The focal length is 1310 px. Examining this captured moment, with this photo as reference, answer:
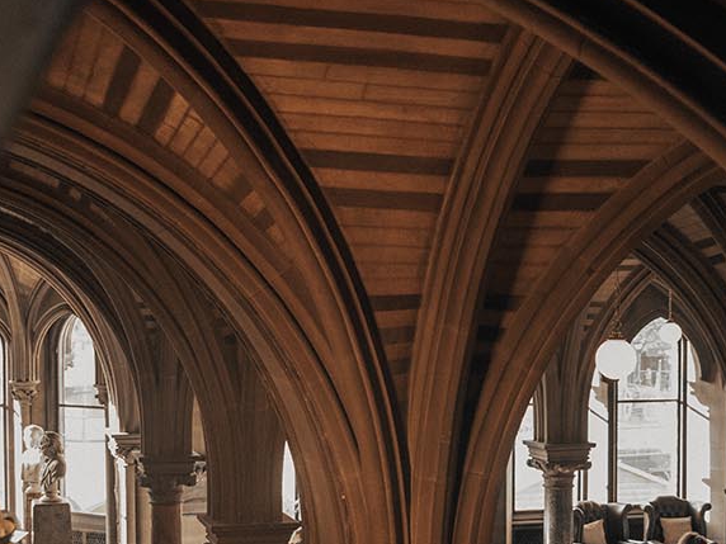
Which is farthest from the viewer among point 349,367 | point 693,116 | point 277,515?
point 277,515

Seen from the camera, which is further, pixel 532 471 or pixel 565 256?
pixel 532 471

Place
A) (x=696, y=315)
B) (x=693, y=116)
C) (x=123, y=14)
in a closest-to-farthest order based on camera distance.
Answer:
(x=693, y=116) → (x=123, y=14) → (x=696, y=315)

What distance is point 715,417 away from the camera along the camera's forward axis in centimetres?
1939

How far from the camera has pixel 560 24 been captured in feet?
11.4

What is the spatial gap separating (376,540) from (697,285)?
22.7 ft

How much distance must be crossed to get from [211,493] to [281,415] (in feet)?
10.1

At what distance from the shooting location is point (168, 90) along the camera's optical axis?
20.8 feet

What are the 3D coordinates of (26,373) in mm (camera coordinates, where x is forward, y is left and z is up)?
(19295, 4975, -1496)

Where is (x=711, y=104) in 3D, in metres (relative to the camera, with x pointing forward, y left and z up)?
(3.21, -0.85, 0.41)

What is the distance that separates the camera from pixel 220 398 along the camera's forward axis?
1018 cm

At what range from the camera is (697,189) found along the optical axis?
6317mm

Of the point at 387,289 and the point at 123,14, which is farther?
the point at 387,289

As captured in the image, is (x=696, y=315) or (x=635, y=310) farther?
(x=635, y=310)

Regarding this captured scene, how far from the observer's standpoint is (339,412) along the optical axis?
6093 millimetres

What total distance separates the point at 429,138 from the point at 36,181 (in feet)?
19.7

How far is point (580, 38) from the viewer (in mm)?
3462

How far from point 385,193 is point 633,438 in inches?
683

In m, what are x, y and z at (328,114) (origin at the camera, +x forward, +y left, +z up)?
(5.55, 0.15, 0.67)

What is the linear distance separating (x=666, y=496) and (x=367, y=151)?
15.4 metres

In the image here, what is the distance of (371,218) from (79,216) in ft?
17.9

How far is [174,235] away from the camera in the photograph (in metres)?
6.57

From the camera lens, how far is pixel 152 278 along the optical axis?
34.2ft
